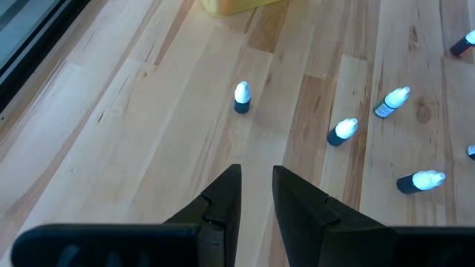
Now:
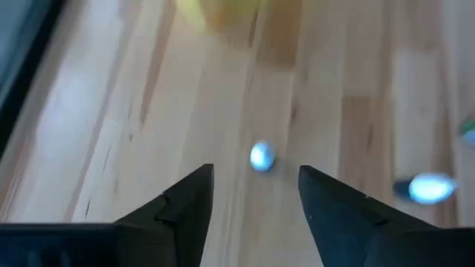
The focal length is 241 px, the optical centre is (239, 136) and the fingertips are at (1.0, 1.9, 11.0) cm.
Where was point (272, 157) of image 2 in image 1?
[249, 96]
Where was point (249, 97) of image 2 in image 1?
[238, 64]
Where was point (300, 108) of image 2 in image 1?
[273, 77]
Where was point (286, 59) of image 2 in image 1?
[269, 45]
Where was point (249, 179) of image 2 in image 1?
[229, 116]
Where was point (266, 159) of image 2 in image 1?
[246, 93]
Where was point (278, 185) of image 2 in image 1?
[249, 123]
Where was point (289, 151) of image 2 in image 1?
[261, 103]
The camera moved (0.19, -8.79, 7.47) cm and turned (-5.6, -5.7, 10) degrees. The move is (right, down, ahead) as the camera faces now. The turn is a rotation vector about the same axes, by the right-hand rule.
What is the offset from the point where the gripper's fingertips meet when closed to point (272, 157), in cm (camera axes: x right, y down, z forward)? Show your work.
In image 1: (249, 96)
Lens distortion: small
Corrected for the turn = (249, 96) rotated by (5.6, 5.7, -10) degrees = (264, 68)
Shift in y = 68 − 157 = -89 px
Pixels from centre = 68 − 136 = -68 px
Depth = (focal length × move down − pixels from centre × move ahead) ÷ shift = (241 × (-8.79) − (-68) × 7.47) ÷ (-89) = (-2118.39 − (-507.96)) ÷ (-89) = -1610.43 ÷ (-89) = 18.1 cm
Right of the camera = (x − centre x) × depth ÷ focal length = (272 − 239) × 18.1 ÷ 241 = 2.5 cm
Down from the camera = (y − centre y) × depth ÷ focal length = (157 − 136) × 18.1 ÷ 241 = 1.6 cm
Offset = (right, down, depth) − fingertips = (2.5, 1.6, 18.1) − (1.0, 1.9, 11.0) = (1.5, -0.3, 7.1) cm
Between the fingers? no
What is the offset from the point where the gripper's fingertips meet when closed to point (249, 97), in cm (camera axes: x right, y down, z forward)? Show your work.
In image 1: (238, 64)
Lens distortion: small
Corrected for the turn = (238, 64) rotated by (5.6, 5.7, -10) degrees = (247, 37)
Shift in y = 37 − 97 = -60 px
Pixels from centre = 37 − 136 = -99 px
Depth = (focal length × move down − pixels from centre × move ahead) ÷ shift = (241 × (-8.79) − (-99) × 7.47) ÷ (-60) = (-2118.39 − (-739.53)) ÷ (-60) = -1378.86 ÷ (-60) = 23.0 cm
Right of the camera = (x − centre x) × depth ÷ focal length = (249 − 239) × 23.0 ÷ 241 = 1.0 cm
Down from the camera = (y − centre y) × depth ÷ focal length = (97 − 136) × 23.0 ÷ 241 = -3.7 cm
Offset = (right, down, depth) − fingertips = (1.0, -3.7, 23.0) − (1.0, 1.9, 11.0) = (0.0, -5.6, 12.0) cm
Between the fingers? no
